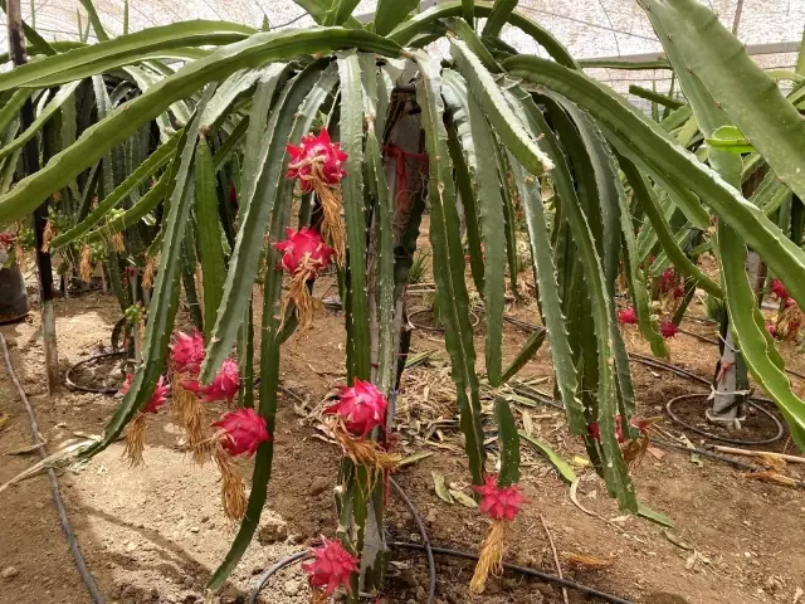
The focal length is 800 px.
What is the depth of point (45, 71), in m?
1.69
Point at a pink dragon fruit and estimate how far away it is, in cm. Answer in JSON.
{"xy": [360, 408], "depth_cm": 137.4}
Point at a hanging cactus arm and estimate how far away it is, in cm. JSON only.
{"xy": [452, 266], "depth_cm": 158.4}
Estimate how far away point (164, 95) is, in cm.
149.9
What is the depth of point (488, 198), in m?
1.49
